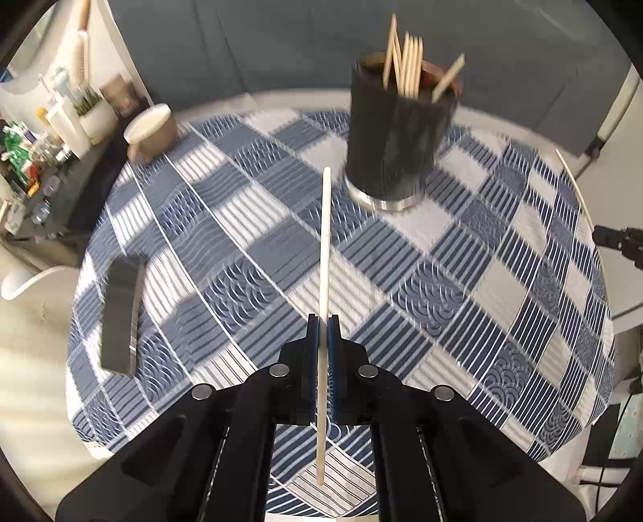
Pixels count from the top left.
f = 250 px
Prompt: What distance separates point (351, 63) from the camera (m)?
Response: Its depth is about 0.346 metres.

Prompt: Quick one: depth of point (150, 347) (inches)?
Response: About 9.0 inches.

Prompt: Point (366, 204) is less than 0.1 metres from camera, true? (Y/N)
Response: N

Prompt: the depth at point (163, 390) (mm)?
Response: Close to 209 millimetres.

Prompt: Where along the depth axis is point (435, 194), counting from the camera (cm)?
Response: 30.7 centimetres, roughly.

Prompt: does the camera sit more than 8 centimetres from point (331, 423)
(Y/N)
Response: Y

